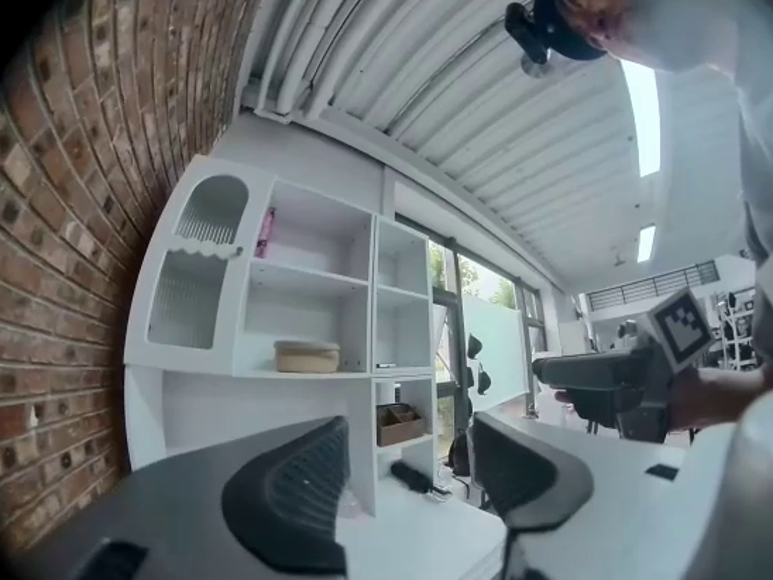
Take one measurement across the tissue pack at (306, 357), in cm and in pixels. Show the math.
Actual size ≈ 19.6 cm
Endpoints: (275, 357), (339, 357)
Size in the image = 339 - 275 = 64 px
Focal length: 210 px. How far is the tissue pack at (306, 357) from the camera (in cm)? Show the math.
Distance = focal length × actual size / size in the image = 210 × 19.6 / 64 = 64.3 cm
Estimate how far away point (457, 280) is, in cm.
207.1
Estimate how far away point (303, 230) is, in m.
0.838
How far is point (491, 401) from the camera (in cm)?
227.9
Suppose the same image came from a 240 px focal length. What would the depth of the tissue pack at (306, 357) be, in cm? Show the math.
Distance = focal length × actual size / size in the image = 240 × 19.6 / 64 = 73.5 cm
